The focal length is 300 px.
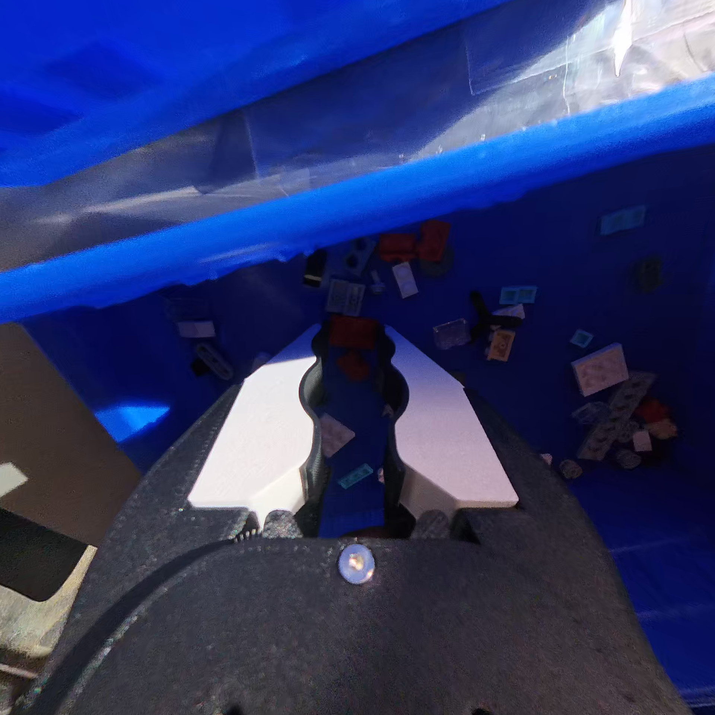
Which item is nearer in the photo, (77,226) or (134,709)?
(134,709)

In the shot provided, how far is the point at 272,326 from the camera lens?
153 millimetres

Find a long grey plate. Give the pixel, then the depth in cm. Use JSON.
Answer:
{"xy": [615, 416], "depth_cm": 17.8}

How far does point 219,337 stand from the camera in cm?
15.5

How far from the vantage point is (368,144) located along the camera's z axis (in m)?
0.123

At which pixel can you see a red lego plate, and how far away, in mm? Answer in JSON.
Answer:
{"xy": [352, 331], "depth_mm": 152}

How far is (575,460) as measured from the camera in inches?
7.76

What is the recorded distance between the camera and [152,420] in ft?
0.422

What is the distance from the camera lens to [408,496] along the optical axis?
7.3 cm

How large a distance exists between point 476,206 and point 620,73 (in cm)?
6.5

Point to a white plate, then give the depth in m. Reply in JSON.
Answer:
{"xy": [600, 369], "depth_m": 0.164}

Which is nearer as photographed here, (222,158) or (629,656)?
(629,656)

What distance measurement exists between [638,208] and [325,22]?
0.143 m

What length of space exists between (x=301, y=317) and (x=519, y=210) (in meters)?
0.111

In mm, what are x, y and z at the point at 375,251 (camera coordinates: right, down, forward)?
(8, -48, 138)

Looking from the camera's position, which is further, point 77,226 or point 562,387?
point 562,387

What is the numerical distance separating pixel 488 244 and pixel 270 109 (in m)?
0.107

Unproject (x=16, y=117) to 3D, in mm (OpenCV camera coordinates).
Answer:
(-74, -52, 65)

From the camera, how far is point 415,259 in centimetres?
14.0

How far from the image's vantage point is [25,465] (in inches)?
7.75
